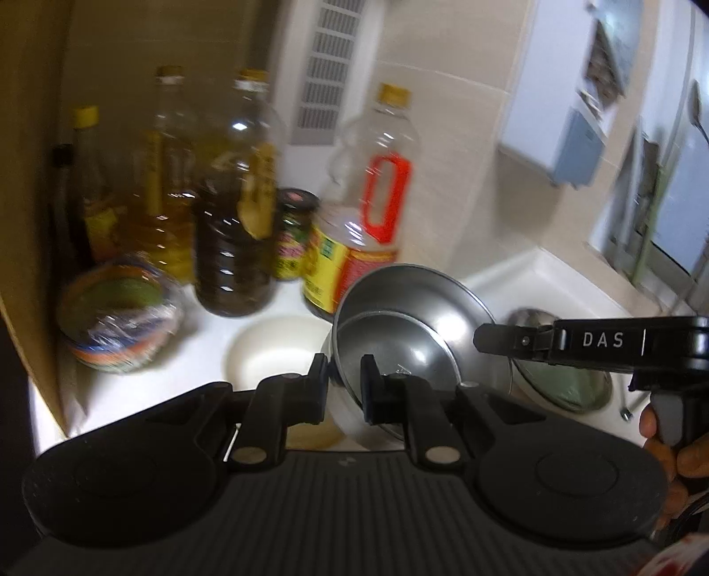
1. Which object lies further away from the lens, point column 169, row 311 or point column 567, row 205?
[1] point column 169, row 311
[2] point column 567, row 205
[2] point column 567, row 205
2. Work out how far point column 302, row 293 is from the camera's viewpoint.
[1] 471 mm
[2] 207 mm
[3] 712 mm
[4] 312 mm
[1] 471 mm
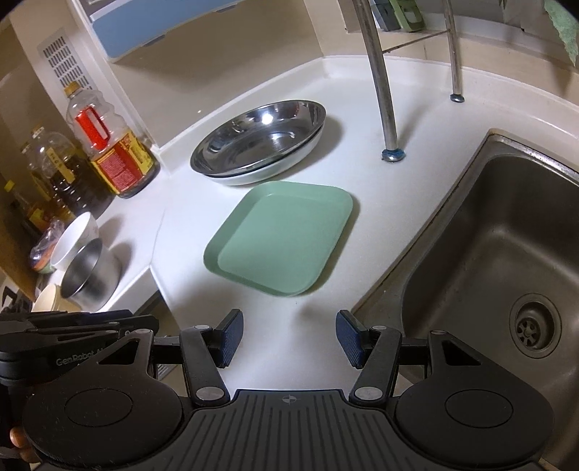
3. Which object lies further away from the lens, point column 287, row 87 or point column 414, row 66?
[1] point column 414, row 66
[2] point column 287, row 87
[2] point column 287, row 87
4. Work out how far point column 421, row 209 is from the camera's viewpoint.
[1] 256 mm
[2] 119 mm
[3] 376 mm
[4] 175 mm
[1] 256 mm
